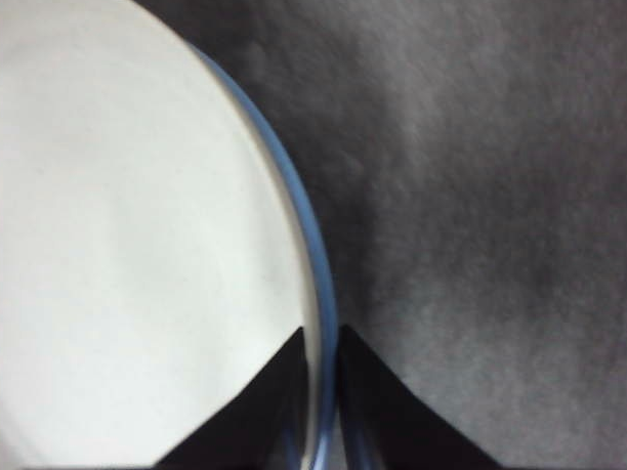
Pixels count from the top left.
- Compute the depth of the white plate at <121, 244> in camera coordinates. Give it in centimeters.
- Approximately 18 cm.
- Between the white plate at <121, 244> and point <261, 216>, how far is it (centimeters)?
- Approximately 6 cm.
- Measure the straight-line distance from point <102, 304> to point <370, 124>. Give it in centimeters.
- Approximately 12 cm.
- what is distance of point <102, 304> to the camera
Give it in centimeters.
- Approximately 18 cm.
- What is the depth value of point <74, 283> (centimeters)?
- Approximately 19 cm.
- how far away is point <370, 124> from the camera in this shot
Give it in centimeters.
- Approximately 15 cm.
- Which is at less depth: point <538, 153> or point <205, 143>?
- Point <538, 153>.
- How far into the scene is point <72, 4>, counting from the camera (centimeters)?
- Approximately 15 cm.
